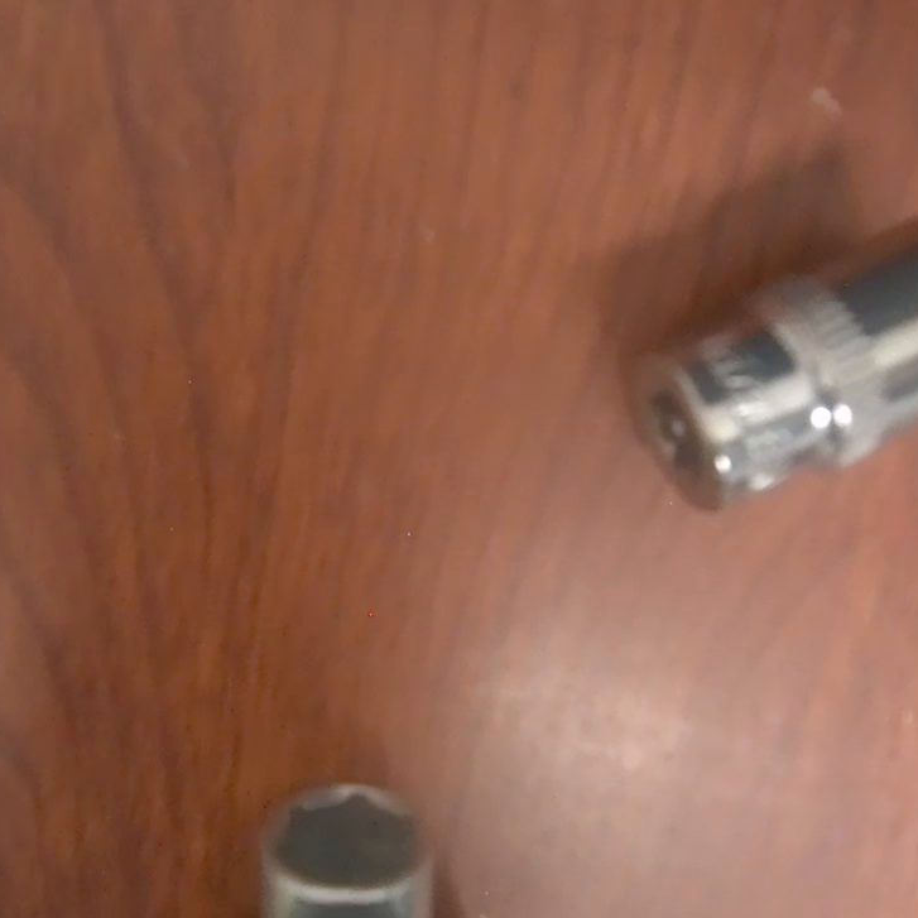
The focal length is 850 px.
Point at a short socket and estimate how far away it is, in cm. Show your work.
Pixel: (868, 345)
Edges: (788, 281), (875, 446)
Span in pixels = √((875 - 788)² + (446 - 281)²) = 187 px
Physical span ≈ 1.4 cm
Distance from the camera = focal length × physical span / span in pixels = 850 × 1.4 / 187 = 6.4 cm
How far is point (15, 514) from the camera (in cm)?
8.1
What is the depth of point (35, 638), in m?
0.085
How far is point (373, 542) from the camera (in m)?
0.084
